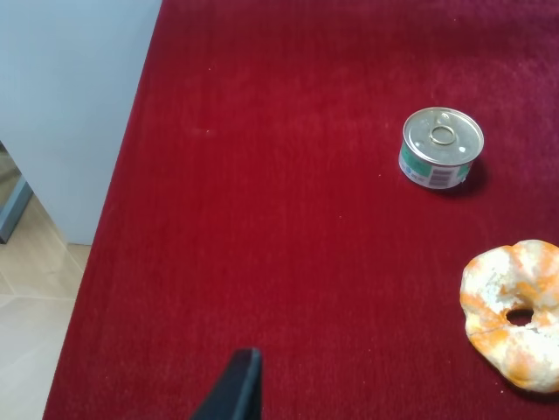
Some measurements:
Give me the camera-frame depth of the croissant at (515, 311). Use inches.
15.0 in.

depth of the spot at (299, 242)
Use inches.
16.5 in.

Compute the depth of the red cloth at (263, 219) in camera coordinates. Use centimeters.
43.3 cm.

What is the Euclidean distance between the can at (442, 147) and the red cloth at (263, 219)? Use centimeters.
15.7 cm.

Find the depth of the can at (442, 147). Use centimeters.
43.4 cm.

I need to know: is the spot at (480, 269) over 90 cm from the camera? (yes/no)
No.

